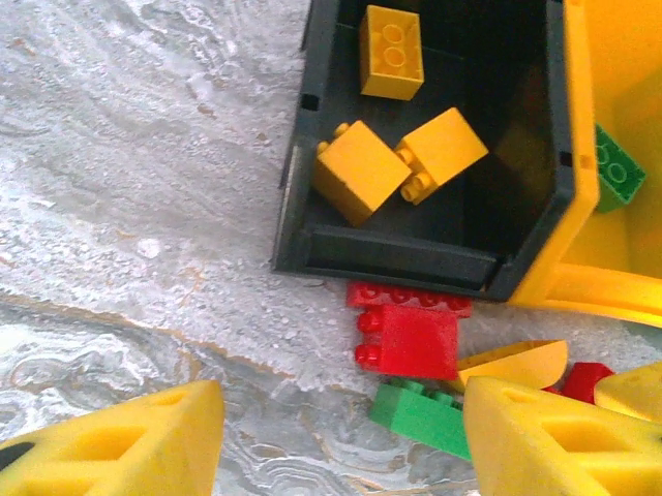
In a vertically flipped version of this photo, is the yellow bin at <584, 279> on the right or left?
right
Ignoring the half of the frame that the part of the yellow bin at <584, 279> is in, which half remains to look at, left or right?
left
